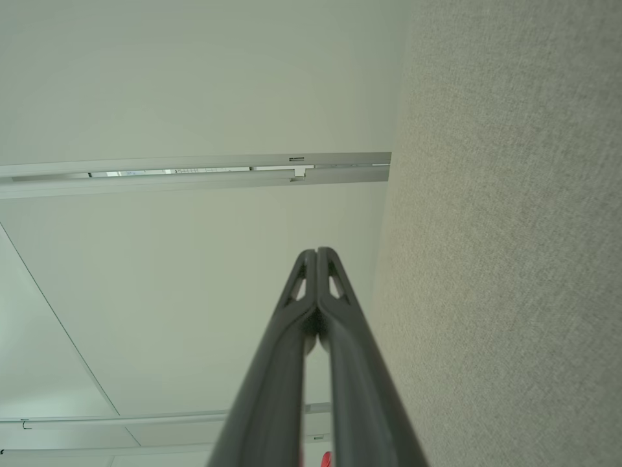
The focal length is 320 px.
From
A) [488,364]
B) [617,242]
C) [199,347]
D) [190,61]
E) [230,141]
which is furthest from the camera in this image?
[199,347]

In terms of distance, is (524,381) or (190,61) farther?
(190,61)

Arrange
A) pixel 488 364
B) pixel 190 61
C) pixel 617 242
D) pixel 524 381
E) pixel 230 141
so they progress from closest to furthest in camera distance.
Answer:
pixel 617 242 → pixel 524 381 → pixel 488 364 → pixel 190 61 → pixel 230 141

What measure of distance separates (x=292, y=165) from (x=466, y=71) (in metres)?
0.52

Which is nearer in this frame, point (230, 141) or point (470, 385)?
point (470, 385)

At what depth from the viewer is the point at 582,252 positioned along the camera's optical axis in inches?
5.69

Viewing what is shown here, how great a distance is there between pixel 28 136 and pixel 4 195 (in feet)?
0.48

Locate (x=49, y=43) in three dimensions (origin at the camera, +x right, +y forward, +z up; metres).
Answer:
(-0.469, 0.549, 0.341)

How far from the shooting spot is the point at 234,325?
948mm

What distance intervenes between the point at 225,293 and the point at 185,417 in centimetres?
60.1

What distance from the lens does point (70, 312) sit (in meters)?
0.85

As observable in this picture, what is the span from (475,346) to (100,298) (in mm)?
916

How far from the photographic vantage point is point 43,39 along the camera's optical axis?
54.3 centimetres

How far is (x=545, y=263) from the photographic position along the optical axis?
0.541 ft

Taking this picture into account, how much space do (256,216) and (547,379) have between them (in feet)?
2.20

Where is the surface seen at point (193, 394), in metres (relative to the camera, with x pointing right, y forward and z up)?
(-0.403, 1.095, -0.555)

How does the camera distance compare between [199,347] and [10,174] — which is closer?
[10,174]

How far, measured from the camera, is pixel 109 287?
822mm

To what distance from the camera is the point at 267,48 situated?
1.981 feet

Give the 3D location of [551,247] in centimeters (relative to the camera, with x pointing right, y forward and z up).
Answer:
(12.1, 16.0, -0.7)

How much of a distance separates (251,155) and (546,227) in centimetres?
61.6

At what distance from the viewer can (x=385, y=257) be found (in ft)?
1.46

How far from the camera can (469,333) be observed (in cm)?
23.4
